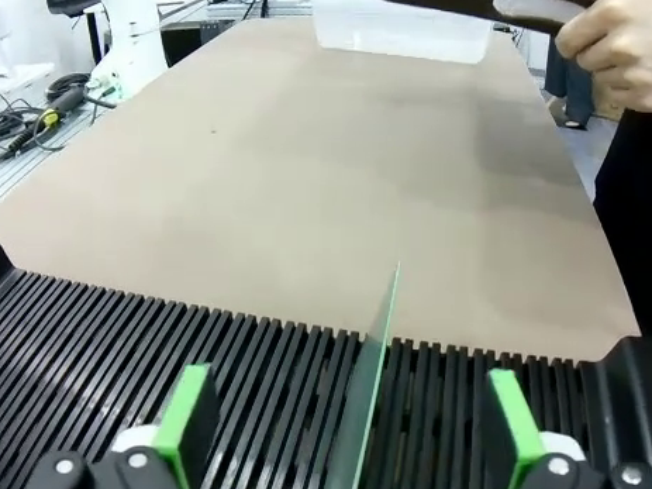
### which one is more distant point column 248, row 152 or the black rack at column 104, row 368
point column 248, row 152

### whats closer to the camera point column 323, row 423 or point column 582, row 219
point column 323, row 423

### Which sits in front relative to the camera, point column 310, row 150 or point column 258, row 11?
point column 310, row 150

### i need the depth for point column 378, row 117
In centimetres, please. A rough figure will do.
59 cm

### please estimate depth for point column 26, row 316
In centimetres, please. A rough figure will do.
30 cm

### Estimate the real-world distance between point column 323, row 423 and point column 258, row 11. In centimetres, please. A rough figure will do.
200 cm

